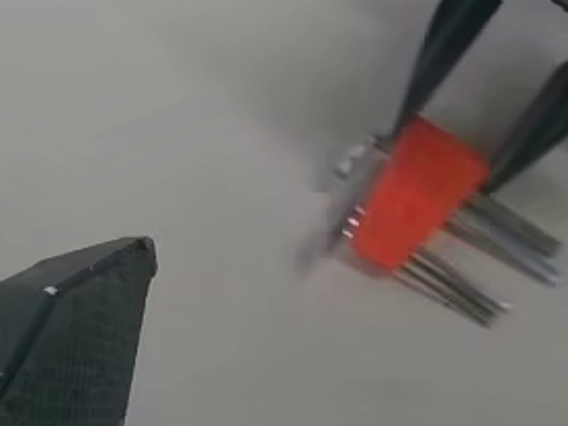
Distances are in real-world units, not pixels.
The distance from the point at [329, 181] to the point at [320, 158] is 8 mm.
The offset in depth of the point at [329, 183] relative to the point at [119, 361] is 144 mm.
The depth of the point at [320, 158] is 239 mm.
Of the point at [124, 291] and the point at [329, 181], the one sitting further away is the point at [329, 181].
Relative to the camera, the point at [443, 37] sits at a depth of 229 mm.
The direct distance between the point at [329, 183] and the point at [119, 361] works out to 149 mm.
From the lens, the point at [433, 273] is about 220 mm away.
